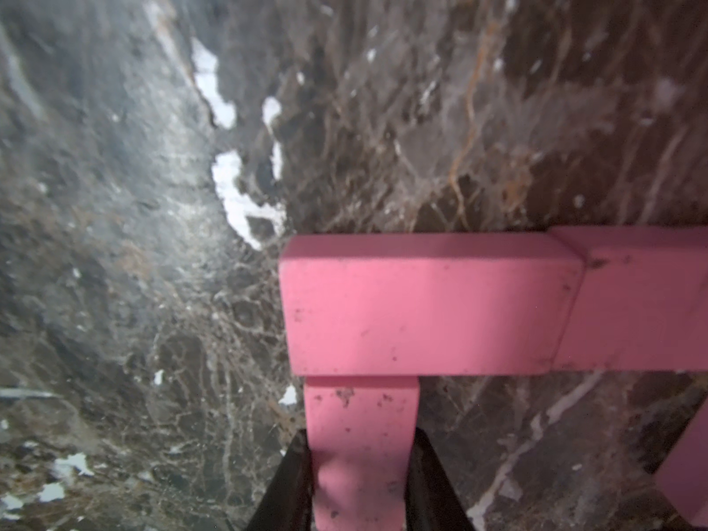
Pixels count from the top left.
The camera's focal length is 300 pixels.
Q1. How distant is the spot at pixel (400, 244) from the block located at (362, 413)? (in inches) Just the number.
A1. 1.6

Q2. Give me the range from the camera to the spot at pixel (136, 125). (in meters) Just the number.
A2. 0.064

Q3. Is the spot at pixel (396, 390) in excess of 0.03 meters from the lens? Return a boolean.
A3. True

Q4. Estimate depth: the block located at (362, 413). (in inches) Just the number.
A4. 2.9

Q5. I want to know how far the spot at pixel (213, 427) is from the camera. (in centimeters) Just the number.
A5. 10.0

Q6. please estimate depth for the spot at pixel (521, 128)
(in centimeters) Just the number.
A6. 6.2

